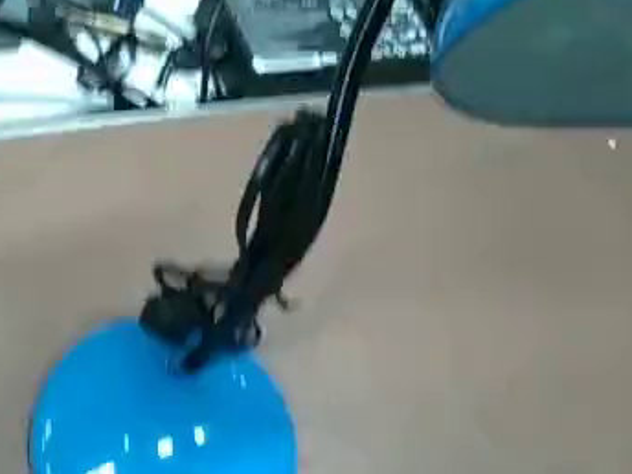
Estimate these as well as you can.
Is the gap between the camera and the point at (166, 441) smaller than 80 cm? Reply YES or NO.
YES

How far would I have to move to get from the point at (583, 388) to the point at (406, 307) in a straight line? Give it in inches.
about 5.7 in

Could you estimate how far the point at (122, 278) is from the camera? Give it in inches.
about 15.2 in

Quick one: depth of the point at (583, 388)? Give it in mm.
about 515 mm

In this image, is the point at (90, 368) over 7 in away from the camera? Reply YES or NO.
YES

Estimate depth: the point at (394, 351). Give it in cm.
about 45.1 cm

